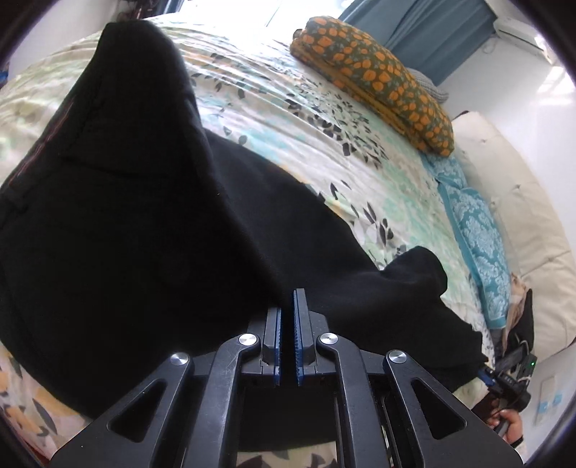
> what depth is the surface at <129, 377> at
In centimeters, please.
The surface at <129, 377> is at a depth of 8.0cm.
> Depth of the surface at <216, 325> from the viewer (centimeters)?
The camera sees the surface at <216, 325> at a depth of 11.9cm.
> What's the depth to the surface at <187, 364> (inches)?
Looking through the camera, the surface at <187, 364> is about 2.4in away.
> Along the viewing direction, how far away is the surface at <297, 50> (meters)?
Along the camera's viewing axis, the surface at <297, 50> is 0.690m out.
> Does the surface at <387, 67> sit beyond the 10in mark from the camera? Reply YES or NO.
YES.
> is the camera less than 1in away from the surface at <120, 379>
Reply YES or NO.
NO.
